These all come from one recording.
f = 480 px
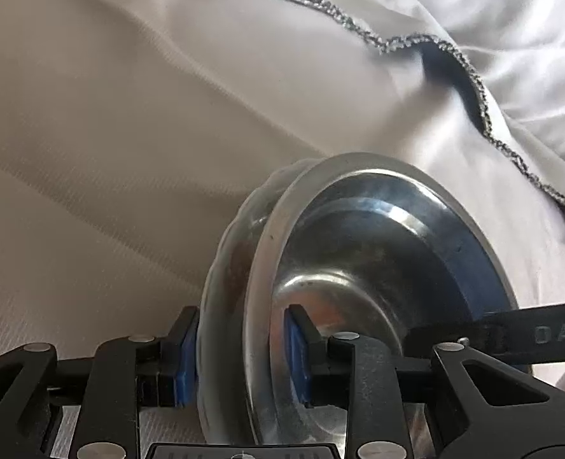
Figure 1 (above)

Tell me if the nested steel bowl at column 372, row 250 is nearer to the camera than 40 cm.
Yes.
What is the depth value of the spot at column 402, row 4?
Approximately 41.8 cm.
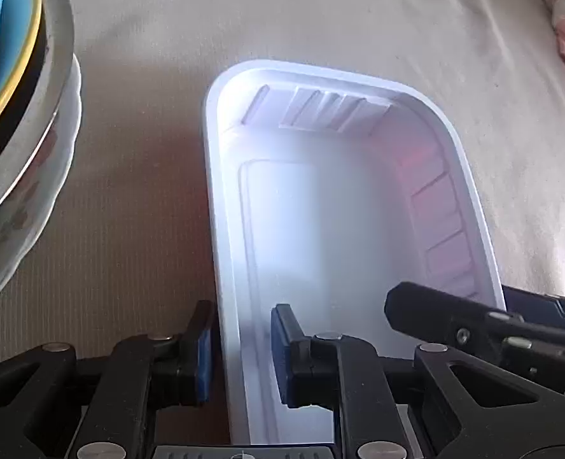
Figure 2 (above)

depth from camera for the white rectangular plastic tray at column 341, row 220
Approximately 18.9 cm.
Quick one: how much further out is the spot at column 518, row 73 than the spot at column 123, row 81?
Approximately 14.6 cm.
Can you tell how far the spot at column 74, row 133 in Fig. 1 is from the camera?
Approximately 18.6 cm.
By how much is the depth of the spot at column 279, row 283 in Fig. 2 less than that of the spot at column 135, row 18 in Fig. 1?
5.5 cm.
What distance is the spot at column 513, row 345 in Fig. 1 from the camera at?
Approximately 16.7 cm.
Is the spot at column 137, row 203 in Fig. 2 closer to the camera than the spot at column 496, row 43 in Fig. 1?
Yes.
